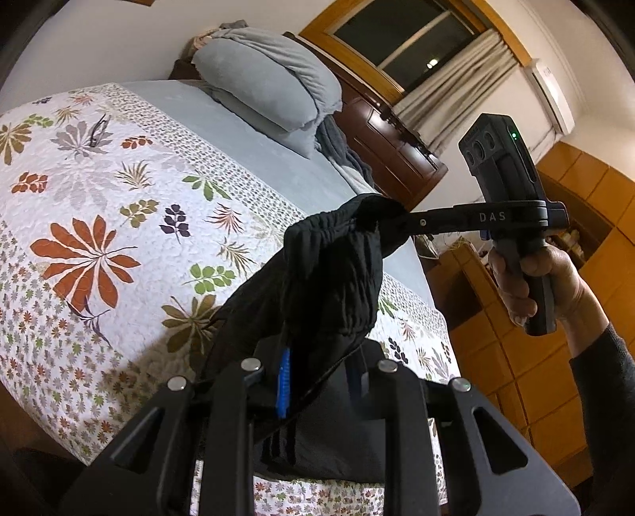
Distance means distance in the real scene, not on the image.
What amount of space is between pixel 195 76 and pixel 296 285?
5.956ft

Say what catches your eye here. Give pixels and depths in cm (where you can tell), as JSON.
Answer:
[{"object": "wooden cabinet", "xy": [397, 155], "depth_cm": 182.7}, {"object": "floral quilt", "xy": [99, 222]}, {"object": "grey sheet", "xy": [254, 135], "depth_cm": 94.5}]

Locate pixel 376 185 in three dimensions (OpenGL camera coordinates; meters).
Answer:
(0.483, 0.632, -1.932)

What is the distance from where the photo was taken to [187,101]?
28.42 inches

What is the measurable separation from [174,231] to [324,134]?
1251 millimetres

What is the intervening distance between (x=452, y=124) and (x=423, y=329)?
5.858 ft

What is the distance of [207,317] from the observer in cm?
32.8

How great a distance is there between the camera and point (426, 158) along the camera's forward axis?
1.85 meters

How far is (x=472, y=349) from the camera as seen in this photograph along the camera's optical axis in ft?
5.31

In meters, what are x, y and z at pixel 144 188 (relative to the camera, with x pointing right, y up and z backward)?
(-0.339, 0.144, -0.375)

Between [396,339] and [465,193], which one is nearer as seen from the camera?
[396,339]

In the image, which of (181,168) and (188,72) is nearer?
(181,168)

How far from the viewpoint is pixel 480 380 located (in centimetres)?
139.6

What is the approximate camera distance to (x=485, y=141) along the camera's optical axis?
149mm

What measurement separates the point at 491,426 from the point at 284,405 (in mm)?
65

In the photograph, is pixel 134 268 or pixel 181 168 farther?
pixel 181 168

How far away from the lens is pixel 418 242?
2.05 metres

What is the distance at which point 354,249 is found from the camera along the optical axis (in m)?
0.10
